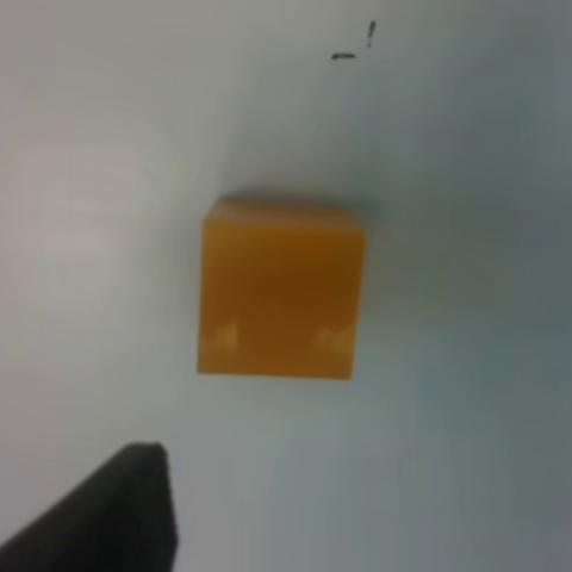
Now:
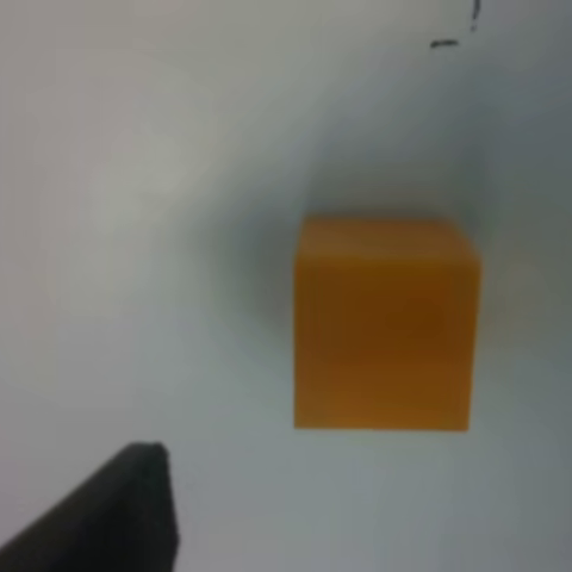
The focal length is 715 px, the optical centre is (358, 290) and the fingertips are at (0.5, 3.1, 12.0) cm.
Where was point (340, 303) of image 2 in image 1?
[240, 262]
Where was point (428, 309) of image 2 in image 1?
[317, 271]
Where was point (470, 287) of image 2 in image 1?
[353, 253]
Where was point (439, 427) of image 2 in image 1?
[325, 375]
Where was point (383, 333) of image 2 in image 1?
[277, 290]
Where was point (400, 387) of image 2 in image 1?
[292, 339]
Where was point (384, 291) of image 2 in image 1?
[279, 254]
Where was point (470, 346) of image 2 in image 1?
[352, 304]
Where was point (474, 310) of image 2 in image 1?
[356, 273]
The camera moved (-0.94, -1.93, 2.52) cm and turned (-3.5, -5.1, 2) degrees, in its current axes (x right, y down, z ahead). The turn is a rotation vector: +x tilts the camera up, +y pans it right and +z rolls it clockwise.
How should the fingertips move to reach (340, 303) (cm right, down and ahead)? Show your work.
Match in image 1: (240, 262)
Lens distortion: small
With the camera's turn undone = (240, 262) rotated by (3.5, 5.1, -2) degrees = (303, 222)
Disparity in y = 222 - 303 = -81 px
Pixels from centre = 222 - 290 = -68 px
Depth = (focal length * move down - pixels from centre * move ahead) / disparity = (715 * (-1.93) - (-68) * 2.52) / (-81) = (-1379.95 - (-171.36)) / (-81) = -1208.59 / (-81) = 14.9 cm
Right of the camera = (x - centre x) * depth / focal length = (340 - 358) * 14.9 / 715 = -0.4 cm
Down from the camera = (y - centre y) * depth / focal length = (303 - 290) * 14.9 / 715 = 0.3 cm
From the fingertips = (right, down, depth) - fingertips = (-0.4, 0.3, 14.9) - (0.5, 3.1, 12.0) = (-0.9, -2.8, 2.9) cm
Would the fingertips close on that exact spot? no
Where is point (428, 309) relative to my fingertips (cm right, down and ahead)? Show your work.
Match in image 1: (317, 271)
Lens distortion: small
With the camera's turn undone = (317, 271) rotated by (3.5, 5.1, -2) degrees = (379, 228)
Disparity in y = 228 - 309 = -81 px
Pixels from centre = 228 - 290 = -62 px
Depth = (focal length * move down - pixels from centre * move ahead) / disparity = (715 * (-1.93) - (-62) * 2.52) / (-81) = (-1379.95 - (-156.24)) / (-81) = -1223.71 / (-81) = 15.1 cm
Right of the camera = (x - centre x) * depth / focal length = (428 - 358) * 15.1 / 715 = 1.5 cm
Down from the camera = (y - centre y) * depth / focal length = (309 - 290) * 15.1 / 715 = 0.4 cm
From the fingertips = (right, down, depth) - fingertips = (1.5, 0.4, 15.1) - (0.5, 3.1, 12.0) = (1.0, -2.7, 3.1) cm
Would the fingertips close on that exact spot? no
